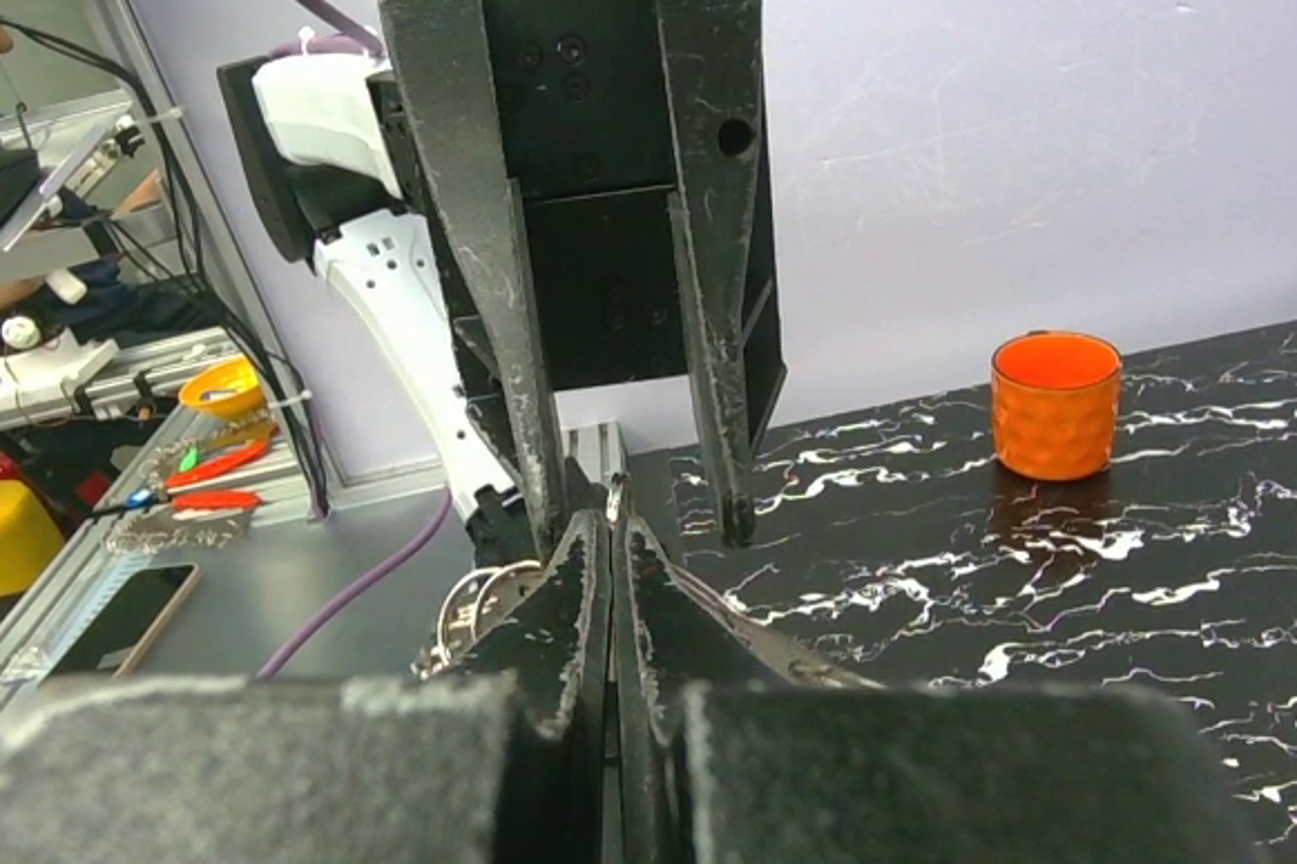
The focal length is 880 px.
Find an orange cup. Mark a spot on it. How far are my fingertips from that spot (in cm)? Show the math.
Where the fingertips would meet: pixel (610, 532), depth ≈ 14.9 cm
Orange cup: pixel (1052, 402), depth ≈ 61.6 cm
Ahead = object depth - fingertip depth = 61.6 - 14.9 = 46.7 cm
Right of the fingertips ≈ 30.8 cm
Down from the fingertips ≈ -3.0 cm
Straight-line distance = √(ahead² + right² + down²) = √(46.7² + 30.8² + (-3.0)²) = 56.0 cm
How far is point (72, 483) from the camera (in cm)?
161.4
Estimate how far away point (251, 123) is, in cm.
49.4
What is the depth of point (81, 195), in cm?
73.5
